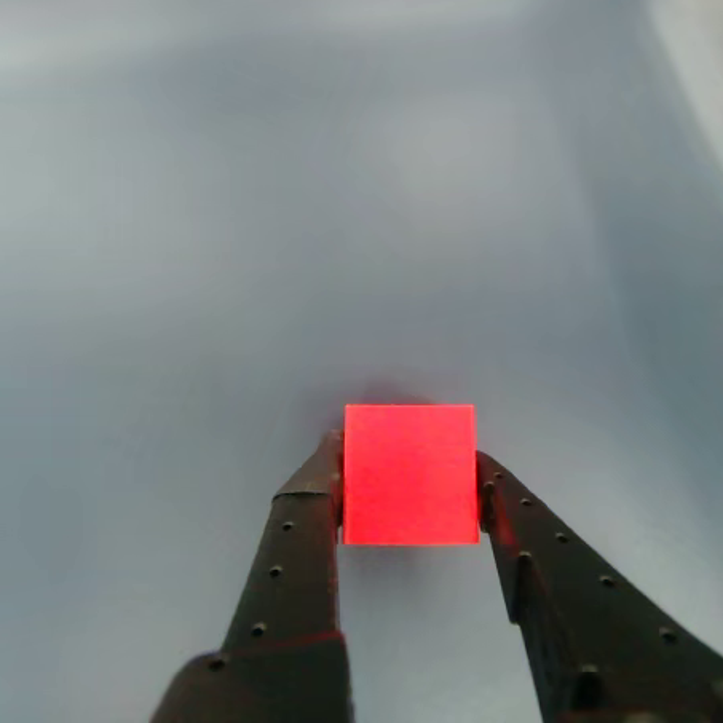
Question: Could you tell me the width of the red cube? In centimeters, please. Digits only.
Answer: 3.2

Question: Guess how far the red cube is from the lens. In centimeters, please. Digits only.
Answer: 13.6

